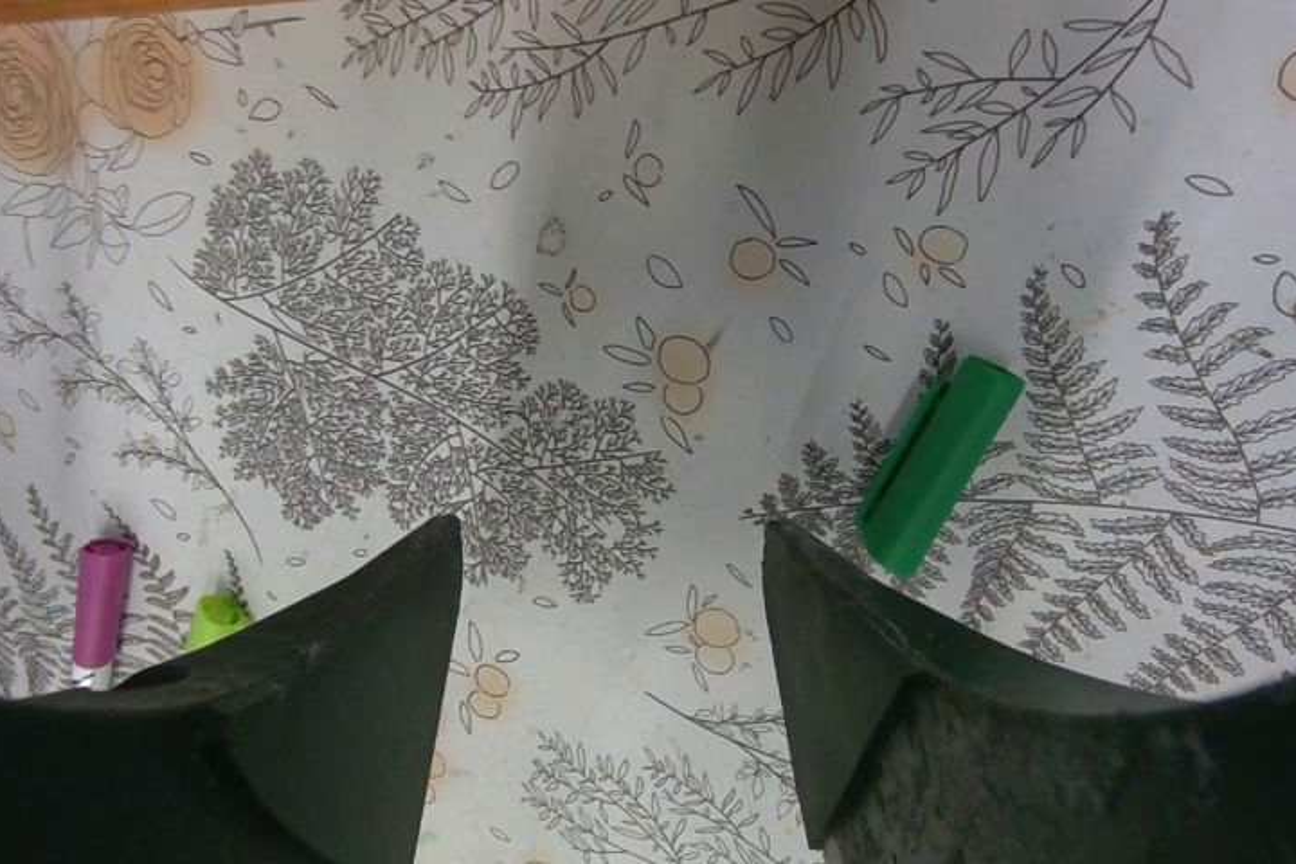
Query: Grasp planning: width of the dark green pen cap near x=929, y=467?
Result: 14 mm.
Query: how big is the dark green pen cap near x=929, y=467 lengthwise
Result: 41 mm.
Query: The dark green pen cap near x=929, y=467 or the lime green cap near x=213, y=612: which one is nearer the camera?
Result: The dark green pen cap.
